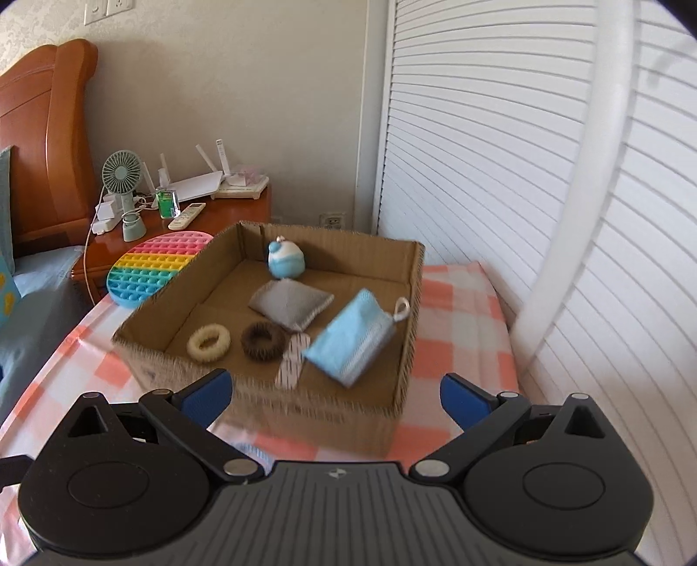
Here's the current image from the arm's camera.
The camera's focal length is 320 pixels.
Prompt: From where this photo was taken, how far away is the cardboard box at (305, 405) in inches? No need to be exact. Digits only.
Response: 8

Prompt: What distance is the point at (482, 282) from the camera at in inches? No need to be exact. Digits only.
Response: 17

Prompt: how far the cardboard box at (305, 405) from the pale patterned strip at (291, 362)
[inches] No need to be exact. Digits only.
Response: 4

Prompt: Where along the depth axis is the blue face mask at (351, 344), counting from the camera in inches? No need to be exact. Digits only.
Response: 11

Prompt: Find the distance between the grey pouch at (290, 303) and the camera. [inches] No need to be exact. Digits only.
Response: 14

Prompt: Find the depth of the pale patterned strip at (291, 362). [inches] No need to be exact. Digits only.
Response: 12

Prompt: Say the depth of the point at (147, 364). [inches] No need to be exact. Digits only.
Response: 9

